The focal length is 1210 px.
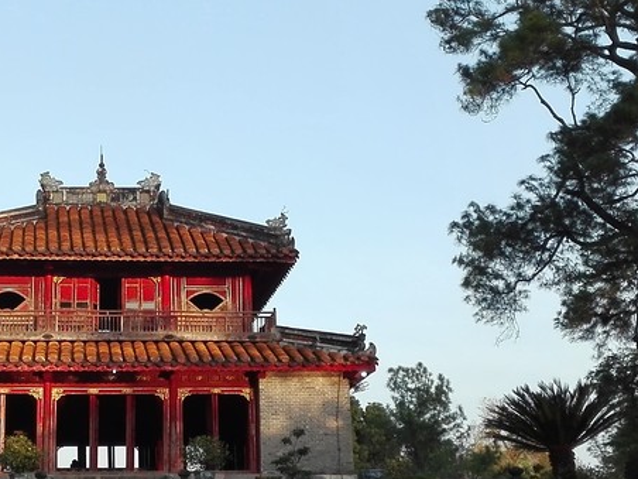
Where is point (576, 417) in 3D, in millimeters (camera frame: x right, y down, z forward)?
(2893, 2032, 14234)

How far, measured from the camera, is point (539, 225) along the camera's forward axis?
2100 cm

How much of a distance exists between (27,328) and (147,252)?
125 inches

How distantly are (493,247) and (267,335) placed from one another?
7.24 metres

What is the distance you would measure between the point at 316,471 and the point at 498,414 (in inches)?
444

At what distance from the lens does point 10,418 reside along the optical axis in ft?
90.9

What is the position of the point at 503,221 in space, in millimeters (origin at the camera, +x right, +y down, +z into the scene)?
(3088, -301, 21260)

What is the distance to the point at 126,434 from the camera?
26785 millimetres

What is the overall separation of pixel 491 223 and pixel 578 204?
1438 mm

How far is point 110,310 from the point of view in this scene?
2740 cm

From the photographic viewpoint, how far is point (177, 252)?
27.2m

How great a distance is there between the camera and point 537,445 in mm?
14651

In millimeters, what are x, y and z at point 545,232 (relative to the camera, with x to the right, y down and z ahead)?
(3753, -106, 21056)

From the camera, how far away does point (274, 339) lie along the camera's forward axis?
2674 cm

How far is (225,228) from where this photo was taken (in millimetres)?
28868

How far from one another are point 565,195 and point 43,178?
46.1 ft

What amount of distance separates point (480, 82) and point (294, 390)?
333 inches

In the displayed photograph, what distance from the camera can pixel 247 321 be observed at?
27.3 metres
